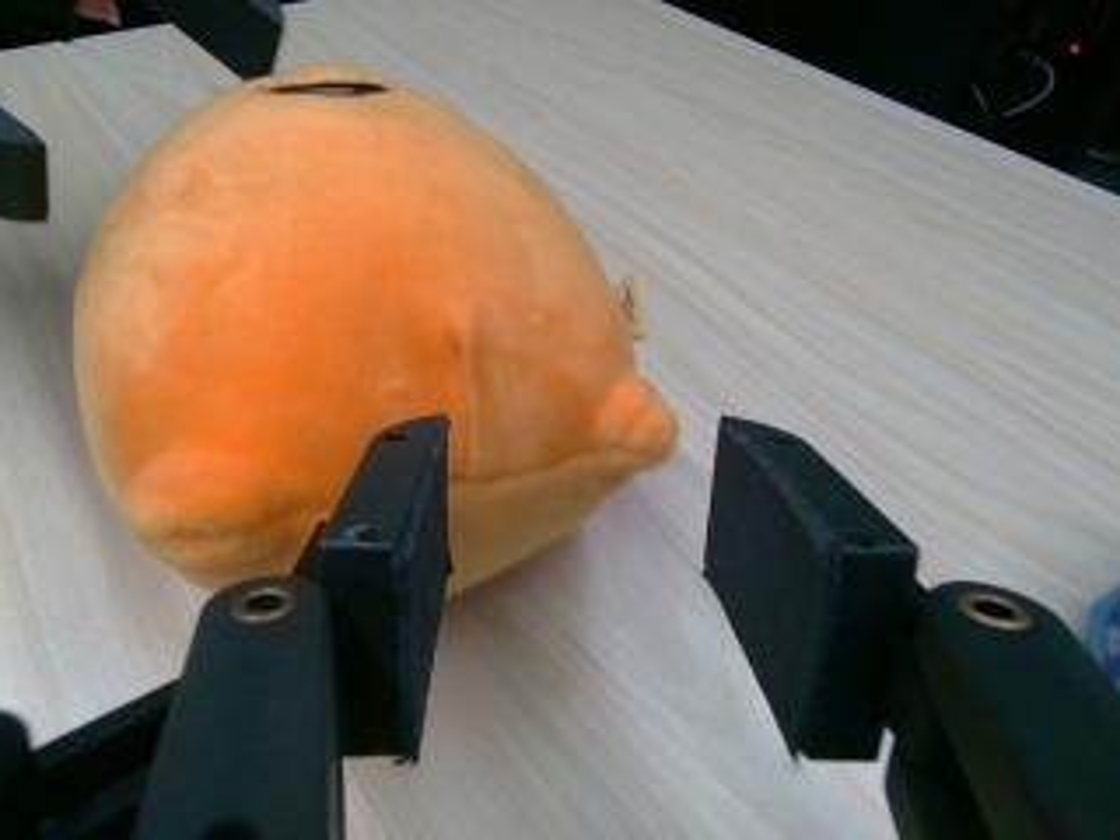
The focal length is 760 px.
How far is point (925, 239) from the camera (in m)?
0.344
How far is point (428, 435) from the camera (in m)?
0.094
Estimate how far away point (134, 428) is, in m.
0.134
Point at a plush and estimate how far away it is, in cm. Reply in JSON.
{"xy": [344, 285], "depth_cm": 13.6}
